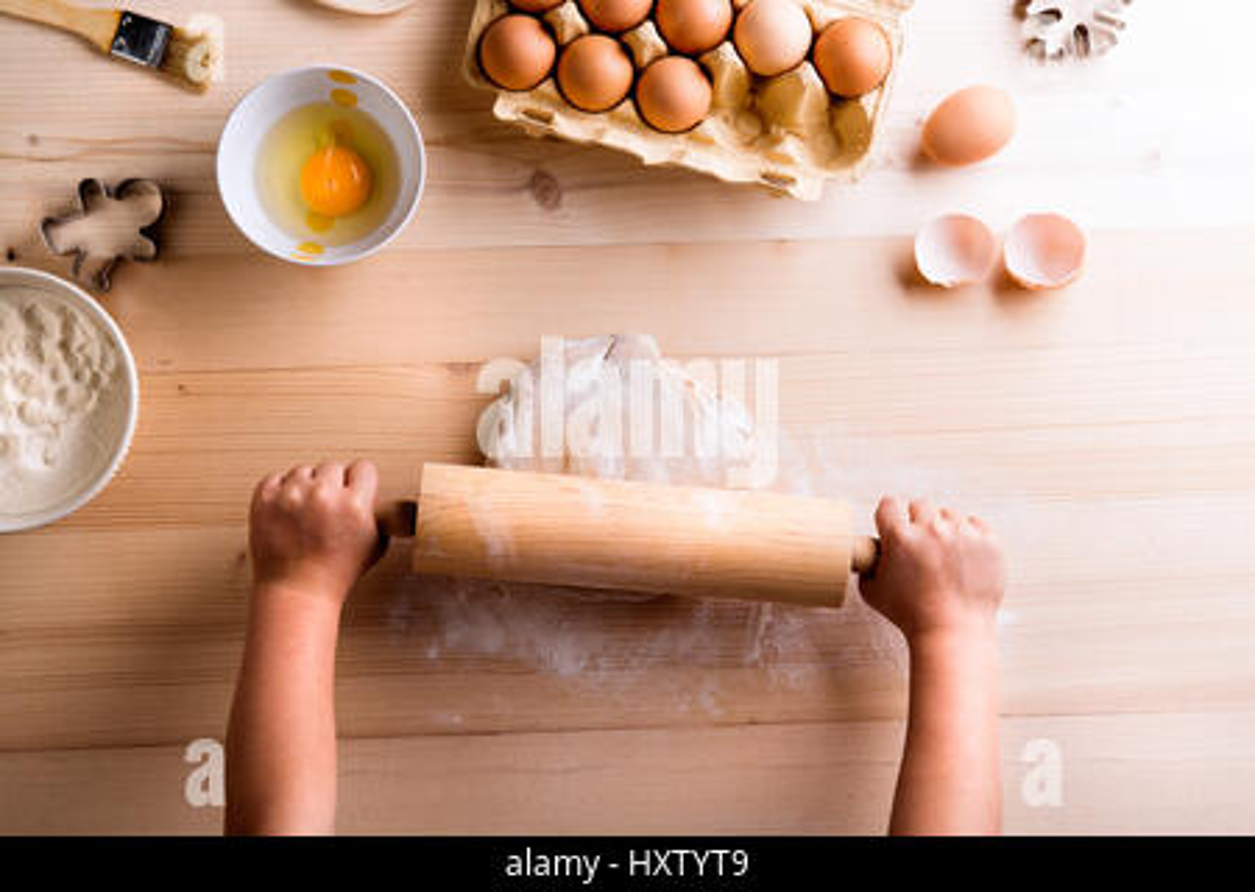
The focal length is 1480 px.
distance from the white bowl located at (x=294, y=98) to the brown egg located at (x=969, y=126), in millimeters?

That's roughly 398 millimeters.

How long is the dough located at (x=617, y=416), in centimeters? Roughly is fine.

It comes to about 17 centimeters.

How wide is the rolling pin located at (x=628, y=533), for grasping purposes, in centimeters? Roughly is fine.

About 6 centimeters across.

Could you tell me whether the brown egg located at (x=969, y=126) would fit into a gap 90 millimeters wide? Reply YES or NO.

YES.

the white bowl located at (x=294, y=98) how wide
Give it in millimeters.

roughly 119 millimeters

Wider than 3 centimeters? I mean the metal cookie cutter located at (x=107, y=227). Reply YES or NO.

YES.

